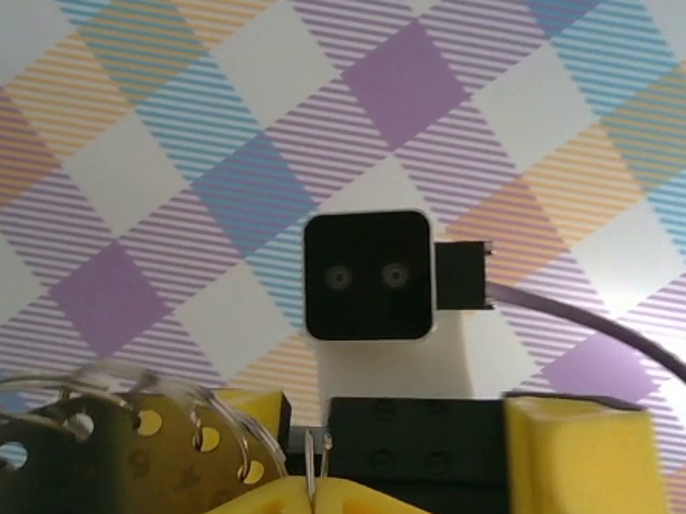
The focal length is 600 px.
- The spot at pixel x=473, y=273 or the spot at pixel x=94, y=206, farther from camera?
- The spot at pixel x=94, y=206
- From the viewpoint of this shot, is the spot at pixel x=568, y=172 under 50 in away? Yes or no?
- Yes
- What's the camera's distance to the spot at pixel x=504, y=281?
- 23.6 in
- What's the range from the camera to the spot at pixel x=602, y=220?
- 23.6 in
